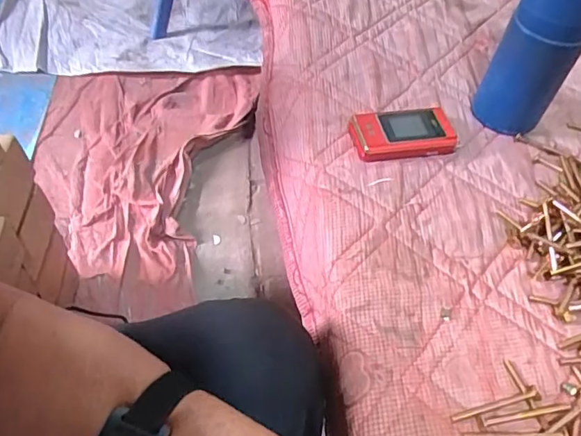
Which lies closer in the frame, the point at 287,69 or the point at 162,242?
the point at 287,69

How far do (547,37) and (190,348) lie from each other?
0.419m

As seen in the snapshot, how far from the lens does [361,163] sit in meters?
0.515

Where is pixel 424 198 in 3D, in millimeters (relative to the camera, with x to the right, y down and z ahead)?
(128, -19, 494)

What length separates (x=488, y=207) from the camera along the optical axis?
19.43 inches

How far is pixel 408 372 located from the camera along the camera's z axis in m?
0.390

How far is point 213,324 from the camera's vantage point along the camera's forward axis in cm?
39.2

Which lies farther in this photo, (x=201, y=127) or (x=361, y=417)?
(x=201, y=127)

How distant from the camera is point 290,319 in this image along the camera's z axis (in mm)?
400

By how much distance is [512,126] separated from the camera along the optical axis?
22.00 inches

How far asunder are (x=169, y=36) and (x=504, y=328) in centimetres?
114.4

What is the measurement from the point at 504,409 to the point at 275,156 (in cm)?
33.2

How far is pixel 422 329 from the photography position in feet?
1.352

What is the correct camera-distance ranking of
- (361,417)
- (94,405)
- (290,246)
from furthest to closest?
(290,246), (361,417), (94,405)

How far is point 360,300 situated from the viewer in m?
0.423

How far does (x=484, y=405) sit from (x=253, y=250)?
2.189 feet

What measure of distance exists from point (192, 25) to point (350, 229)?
1.075 m

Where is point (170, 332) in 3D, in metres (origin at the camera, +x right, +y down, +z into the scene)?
(-0.090, 0.086, 0.389)

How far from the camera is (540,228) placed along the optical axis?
0.465 meters

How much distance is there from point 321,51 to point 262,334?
365 millimetres

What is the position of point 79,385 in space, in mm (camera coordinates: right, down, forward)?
(-122, 97, 299)

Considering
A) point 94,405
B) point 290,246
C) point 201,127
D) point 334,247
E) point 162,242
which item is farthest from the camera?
point 201,127

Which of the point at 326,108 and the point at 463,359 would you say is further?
the point at 326,108
